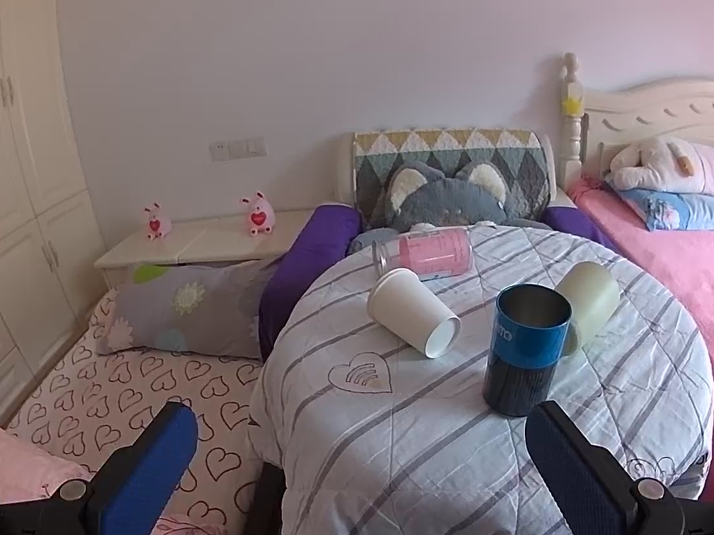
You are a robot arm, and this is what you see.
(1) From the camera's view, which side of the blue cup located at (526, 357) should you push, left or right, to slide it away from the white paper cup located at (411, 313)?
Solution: Left.
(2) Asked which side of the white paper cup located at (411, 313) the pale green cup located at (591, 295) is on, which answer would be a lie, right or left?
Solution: Left.
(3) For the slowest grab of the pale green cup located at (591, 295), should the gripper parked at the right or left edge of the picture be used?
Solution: Left.
